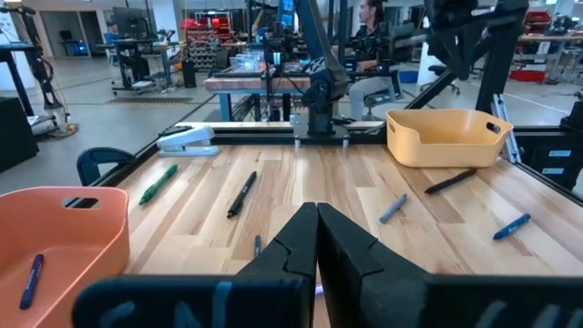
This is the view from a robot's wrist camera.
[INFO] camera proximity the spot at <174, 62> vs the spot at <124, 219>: spot at <124, 219>
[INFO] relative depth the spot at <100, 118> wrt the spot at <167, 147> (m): 3.37
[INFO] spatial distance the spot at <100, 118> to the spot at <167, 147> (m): 4.16
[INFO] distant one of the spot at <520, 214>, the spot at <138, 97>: spot at <138, 97>
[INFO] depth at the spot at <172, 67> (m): 5.21
